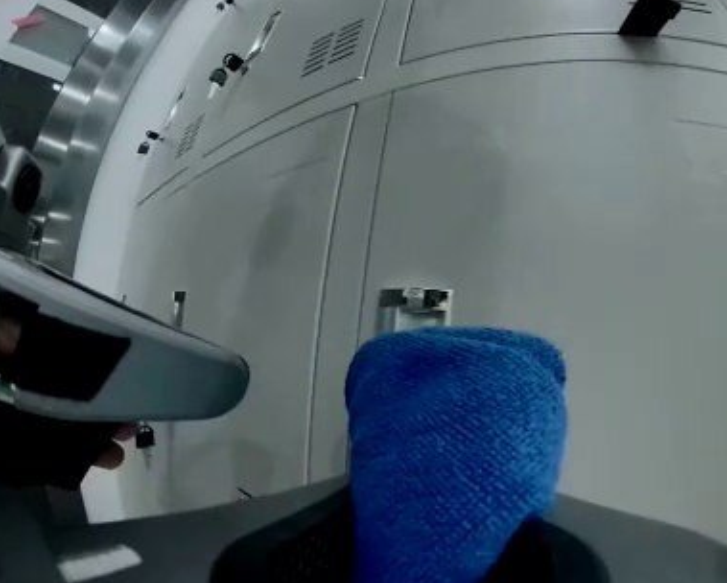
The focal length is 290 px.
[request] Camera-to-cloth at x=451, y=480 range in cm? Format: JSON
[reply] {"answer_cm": 5.3}
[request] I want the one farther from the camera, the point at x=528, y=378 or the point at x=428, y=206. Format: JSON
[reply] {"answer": "point at x=428, y=206"}
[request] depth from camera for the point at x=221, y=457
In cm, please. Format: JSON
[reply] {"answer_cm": 23.9}
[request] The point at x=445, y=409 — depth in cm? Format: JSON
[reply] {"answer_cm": 6.1}
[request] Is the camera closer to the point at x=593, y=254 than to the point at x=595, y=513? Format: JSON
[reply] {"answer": false}
